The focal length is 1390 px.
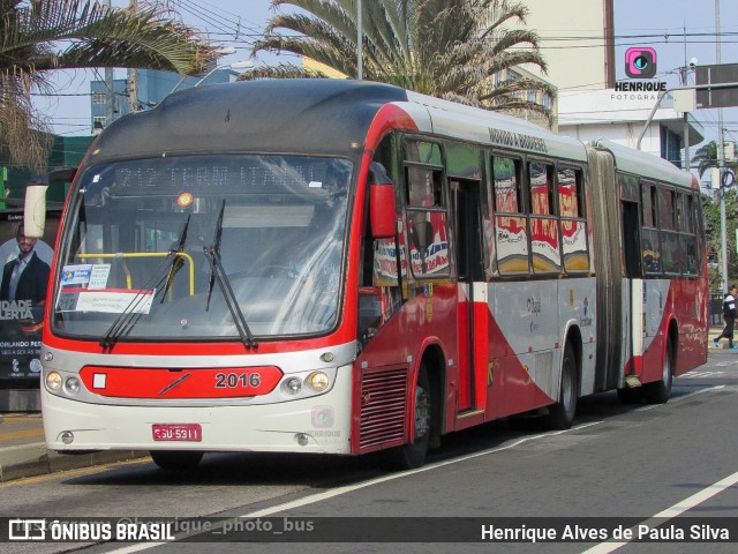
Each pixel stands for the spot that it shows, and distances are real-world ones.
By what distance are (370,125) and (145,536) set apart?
4.17 m

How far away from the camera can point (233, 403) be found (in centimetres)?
1051

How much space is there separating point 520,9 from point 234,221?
68.5ft

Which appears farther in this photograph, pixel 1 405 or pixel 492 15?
pixel 492 15

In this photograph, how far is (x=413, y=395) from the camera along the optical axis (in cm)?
1170

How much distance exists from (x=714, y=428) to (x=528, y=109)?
54.2 ft

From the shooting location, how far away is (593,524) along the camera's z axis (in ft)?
30.2

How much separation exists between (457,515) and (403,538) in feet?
3.24

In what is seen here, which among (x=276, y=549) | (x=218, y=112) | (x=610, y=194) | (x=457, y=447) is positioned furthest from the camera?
(x=610, y=194)

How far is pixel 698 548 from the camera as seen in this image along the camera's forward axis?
27.6ft

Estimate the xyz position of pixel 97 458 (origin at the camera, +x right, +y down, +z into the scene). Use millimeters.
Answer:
(-2541, 1700, 12984)

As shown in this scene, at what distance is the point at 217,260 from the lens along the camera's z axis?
10836 mm

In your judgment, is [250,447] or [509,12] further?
[509,12]

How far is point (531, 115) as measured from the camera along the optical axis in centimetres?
4728

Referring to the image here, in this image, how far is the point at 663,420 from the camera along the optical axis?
17562mm

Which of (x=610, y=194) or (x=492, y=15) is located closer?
(x=610, y=194)

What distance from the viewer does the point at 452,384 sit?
12.8 m

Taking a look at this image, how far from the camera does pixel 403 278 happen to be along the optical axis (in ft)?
38.5

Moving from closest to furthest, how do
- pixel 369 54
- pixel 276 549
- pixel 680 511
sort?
pixel 276 549
pixel 680 511
pixel 369 54

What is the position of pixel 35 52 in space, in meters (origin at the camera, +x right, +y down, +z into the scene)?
(-3.97, -2.67, 16.50)

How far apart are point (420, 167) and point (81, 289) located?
10.6 ft

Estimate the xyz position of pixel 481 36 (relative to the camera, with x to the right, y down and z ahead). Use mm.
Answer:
(2469, -5280, 30469)

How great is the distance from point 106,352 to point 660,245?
11.4 meters
